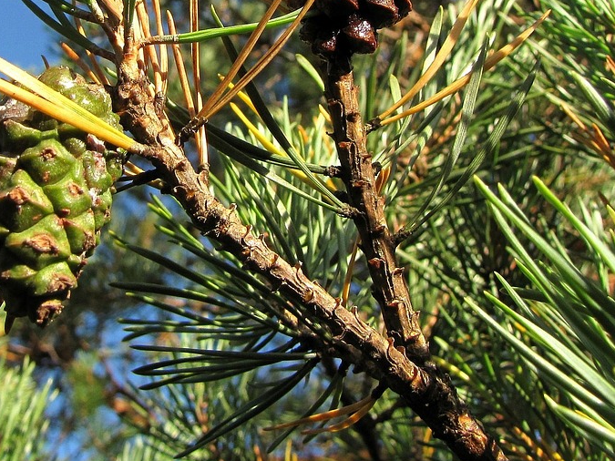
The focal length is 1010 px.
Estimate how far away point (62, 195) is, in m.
0.155
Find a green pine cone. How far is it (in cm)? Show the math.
Pixel: (42, 197)
Edge pixels: (9, 325), (63, 68)
Span in the image = sqrt((63 - 9)^2 + (325 - 68)^2) = 263 px
True span ≈ 4.1 cm
Depth = focal length * true span / span in the image = 1010 * 4.1 / 263 = 15.7 cm
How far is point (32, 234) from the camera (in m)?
0.152
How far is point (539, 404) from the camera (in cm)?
24.0
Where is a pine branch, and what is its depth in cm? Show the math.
Pixel: (371, 211)
Edge pixels: (329, 62), (415, 363)
Span in the image = sqrt((415 - 329)^2 + (363 - 62)^2) = 313 px
True span ≈ 5.6 cm
Depth = focal length * true span / span in the image = 1010 * 5.6 / 313 = 18.1 cm
